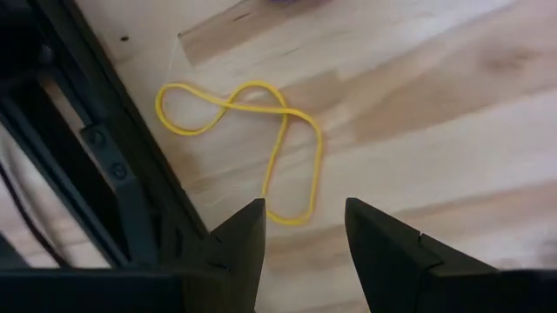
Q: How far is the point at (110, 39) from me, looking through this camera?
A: The distance from the camera to the point at (110, 39) is 0.143 meters.
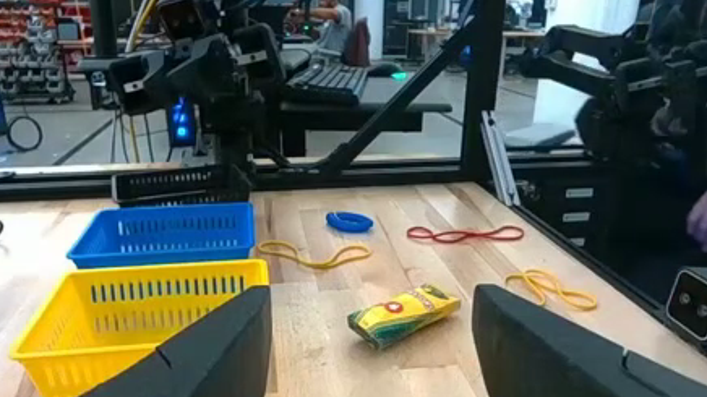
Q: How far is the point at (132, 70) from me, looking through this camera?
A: The distance from the camera to the point at (132, 70) is 0.572 meters.
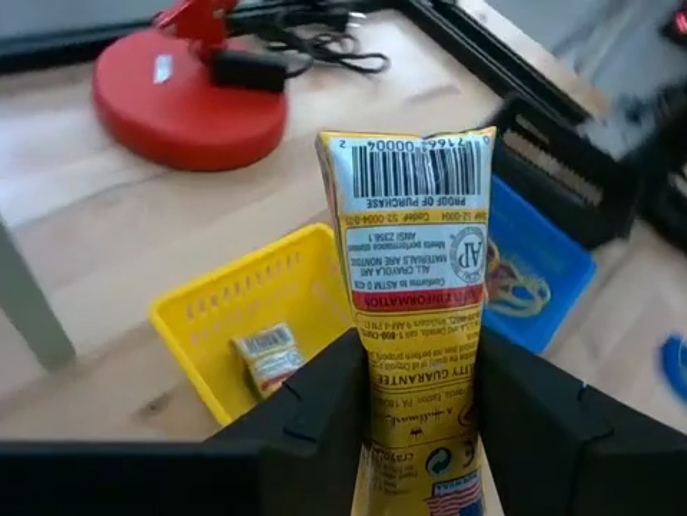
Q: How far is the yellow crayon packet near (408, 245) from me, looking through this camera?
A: The distance from the camera to the yellow crayon packet near (408, 245) is 0.083 meters.
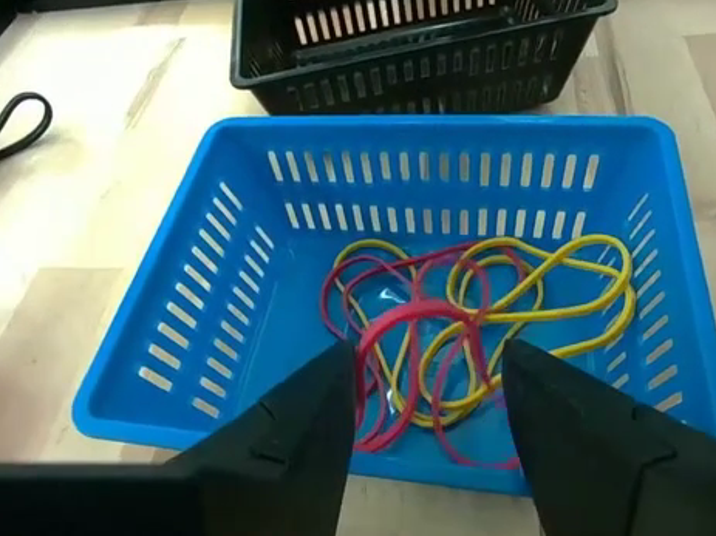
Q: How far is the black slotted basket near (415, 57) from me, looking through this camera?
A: The distance from the camera to the black slotted basket near (415, 57) is 0.200 meters.
